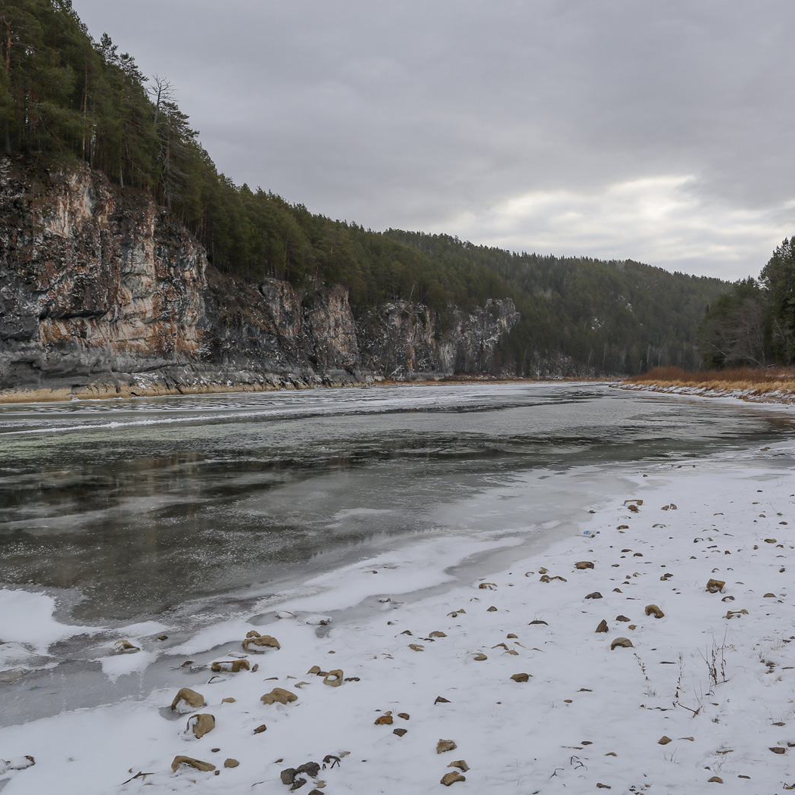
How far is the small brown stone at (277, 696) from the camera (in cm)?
365.6
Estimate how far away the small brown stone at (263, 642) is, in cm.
452.7
